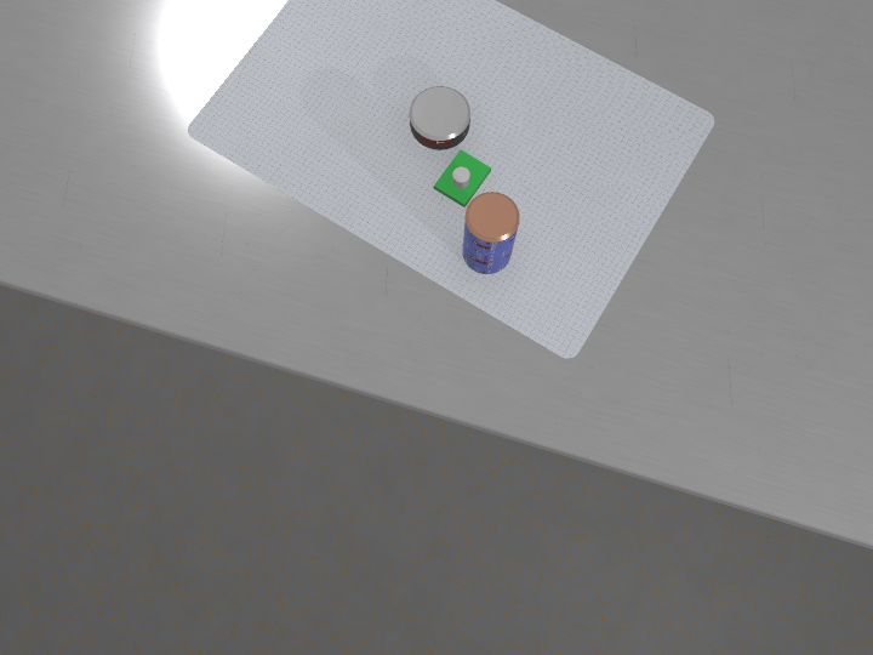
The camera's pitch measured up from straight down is 16°.
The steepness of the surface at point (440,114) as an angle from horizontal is 0°.
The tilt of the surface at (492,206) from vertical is 90°.
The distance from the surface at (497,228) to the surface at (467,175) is 6 inches.
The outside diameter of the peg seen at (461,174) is 1 inch.
